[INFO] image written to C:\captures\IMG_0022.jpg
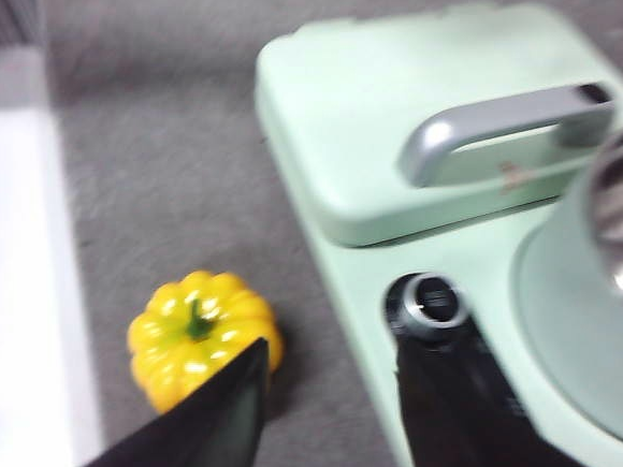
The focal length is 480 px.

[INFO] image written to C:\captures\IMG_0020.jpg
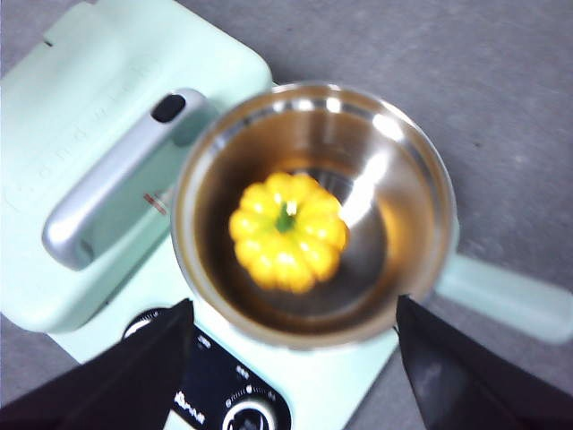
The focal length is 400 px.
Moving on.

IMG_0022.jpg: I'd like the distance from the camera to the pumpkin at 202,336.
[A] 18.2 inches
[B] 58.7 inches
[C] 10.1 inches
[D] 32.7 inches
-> [C]
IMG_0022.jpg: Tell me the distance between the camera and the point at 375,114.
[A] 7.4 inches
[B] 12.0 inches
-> [B]
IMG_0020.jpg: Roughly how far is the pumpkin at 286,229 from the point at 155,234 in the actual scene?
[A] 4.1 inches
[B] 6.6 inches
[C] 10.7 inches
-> [A]
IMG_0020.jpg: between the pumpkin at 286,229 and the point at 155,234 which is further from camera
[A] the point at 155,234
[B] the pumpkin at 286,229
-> [A]
